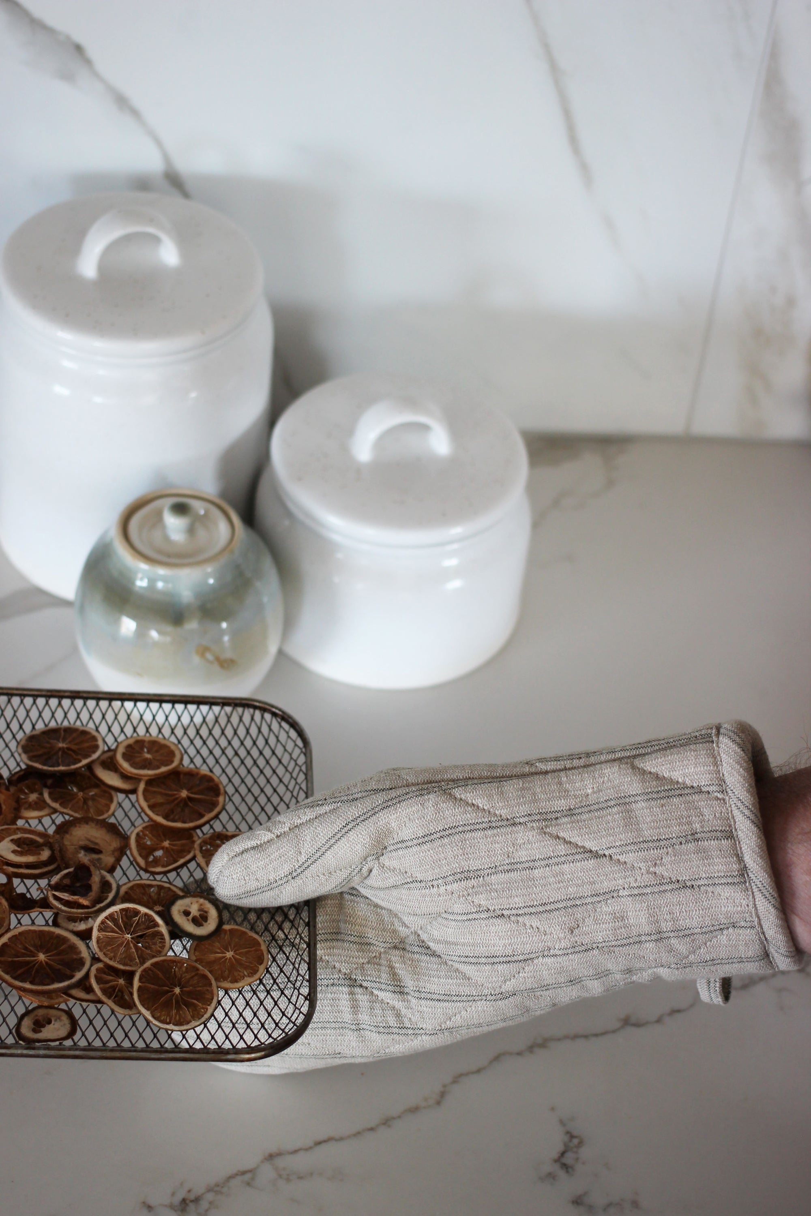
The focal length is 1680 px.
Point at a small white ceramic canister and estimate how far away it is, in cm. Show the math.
Location: (395, 530)
Opposite edges: (381, 377), (410, 686)
Apparent size = √((410 - 381)² + (686 - 377)²) = 310 px
Real size ≈ 16.9 cm
Depth = focal length × real size / apparent size = 1680 × 16.9 / 310 = 91.6 cm
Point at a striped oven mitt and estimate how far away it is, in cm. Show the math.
Location: (520, 888)
Opposite edges: (224, 898), (764, 844)
Apparent size = √((764 - 224)² + (898 - 844)²) = 543 px
Real size ≈ 25.0 cm
Depth = focal length × real size / apparent size = 1680 × 25.0 / 543 = 77.3 cm
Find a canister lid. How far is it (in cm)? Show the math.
Location: (395, 460)
Opposite edges: (271, 450), (524, 472)
Apparent size = √((524 - 271)² + (472 - 450)²) = 254 px
Real size ≈ 13.7 cm
Depth = focal length × real size / apparent size = 1680 × 13.7 / 254 = 90.6 cm
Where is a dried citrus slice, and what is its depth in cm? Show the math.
Location: (183, 798)
Opposite edges: (139, 800), (224, 795)
Apparent size = √((224 - 139)² + (800 - 795)²) = 85 px
Real size ≈ 4.2 cm
Depth = focal length × real size / apparent size = 1680 × 4.2 / 85 = 83.0 cm
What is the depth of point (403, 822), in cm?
78.0
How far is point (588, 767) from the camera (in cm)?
79.6
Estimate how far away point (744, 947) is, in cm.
76.4
